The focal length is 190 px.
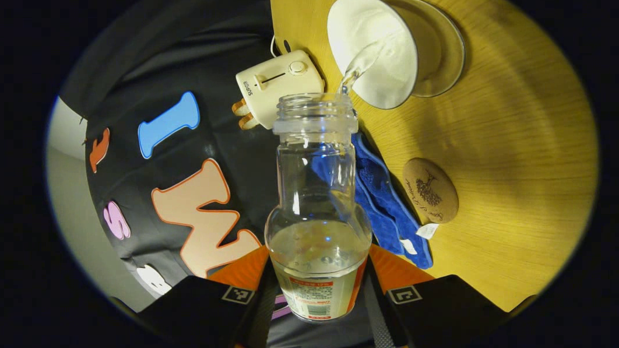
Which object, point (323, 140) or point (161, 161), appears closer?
point (323, 140)

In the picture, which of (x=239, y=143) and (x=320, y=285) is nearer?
(x=320, y=285)

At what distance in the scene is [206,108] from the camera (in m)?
0.468

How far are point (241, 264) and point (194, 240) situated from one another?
1.683ft

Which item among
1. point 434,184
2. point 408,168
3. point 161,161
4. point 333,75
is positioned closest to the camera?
point 434,184

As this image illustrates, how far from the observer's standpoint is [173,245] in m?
0.455

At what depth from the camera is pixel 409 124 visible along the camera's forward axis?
0.173m

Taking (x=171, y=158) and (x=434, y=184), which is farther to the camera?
(x=171, y=158)

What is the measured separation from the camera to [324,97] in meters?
0.075

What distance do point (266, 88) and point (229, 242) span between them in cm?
47.1

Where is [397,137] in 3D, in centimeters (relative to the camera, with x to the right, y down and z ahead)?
(10.8, -5.1, 20.6)

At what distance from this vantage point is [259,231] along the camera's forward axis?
1.625 feet

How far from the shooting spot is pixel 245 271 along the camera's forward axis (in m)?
0.092

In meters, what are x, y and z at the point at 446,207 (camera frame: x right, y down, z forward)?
(0.150, 0.044, 0.161)

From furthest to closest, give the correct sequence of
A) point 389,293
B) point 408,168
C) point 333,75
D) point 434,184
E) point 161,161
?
point 161,161
point 333,75
point 408,168
point 434,184
point 389,293

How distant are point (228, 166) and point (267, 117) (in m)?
0.240

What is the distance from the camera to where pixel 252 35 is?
0.456 m

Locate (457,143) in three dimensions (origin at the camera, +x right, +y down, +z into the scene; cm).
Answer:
(12.6, -2.9, 12.0)

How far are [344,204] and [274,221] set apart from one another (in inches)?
1.49

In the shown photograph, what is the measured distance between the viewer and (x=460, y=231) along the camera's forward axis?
0.525 feet

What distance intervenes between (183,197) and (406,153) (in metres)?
0.572

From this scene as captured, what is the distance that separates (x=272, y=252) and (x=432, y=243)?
10.34 inches

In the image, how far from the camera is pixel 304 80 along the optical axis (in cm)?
28.1
